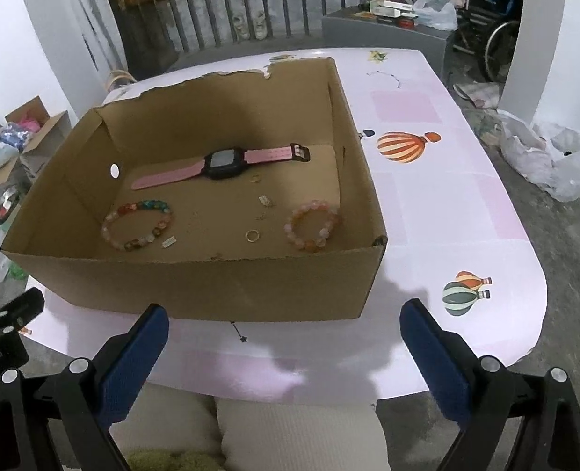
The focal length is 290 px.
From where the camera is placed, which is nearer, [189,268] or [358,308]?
[189,268]

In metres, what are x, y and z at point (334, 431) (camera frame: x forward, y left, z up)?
(0.190, -0.036, -0.157)

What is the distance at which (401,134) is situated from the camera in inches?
13.05

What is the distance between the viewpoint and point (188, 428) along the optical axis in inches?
9.01

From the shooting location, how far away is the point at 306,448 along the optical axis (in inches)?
7.15

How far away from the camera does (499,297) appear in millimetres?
200

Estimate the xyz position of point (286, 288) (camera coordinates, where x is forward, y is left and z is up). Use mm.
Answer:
(157, 2, -29)

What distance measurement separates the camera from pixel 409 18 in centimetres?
83.3

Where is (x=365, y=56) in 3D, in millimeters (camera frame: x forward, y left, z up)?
(471, -150, 348)

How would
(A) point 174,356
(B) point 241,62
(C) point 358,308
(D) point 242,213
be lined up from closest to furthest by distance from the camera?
(C) point 358,308 < (A) point 174,356 < (D) point 242,213 < (B) point 241,62

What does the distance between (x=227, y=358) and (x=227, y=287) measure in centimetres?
8.7

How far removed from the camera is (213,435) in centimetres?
24.3

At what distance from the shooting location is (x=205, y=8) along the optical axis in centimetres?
166.2

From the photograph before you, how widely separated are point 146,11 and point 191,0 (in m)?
0.396

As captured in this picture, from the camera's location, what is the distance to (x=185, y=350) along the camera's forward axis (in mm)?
215

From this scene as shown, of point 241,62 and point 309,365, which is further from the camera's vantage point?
point 241,62

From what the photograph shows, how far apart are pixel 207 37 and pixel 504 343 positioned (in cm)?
254.9

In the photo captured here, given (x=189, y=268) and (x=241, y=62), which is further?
(x=241, y=62)

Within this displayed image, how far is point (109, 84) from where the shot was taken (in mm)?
976

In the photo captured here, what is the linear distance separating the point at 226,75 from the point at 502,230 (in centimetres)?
32.6

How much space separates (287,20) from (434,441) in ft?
8.294

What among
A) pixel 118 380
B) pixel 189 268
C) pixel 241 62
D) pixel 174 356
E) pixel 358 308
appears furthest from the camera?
pixel 241 62

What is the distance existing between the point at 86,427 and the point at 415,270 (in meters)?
0.243
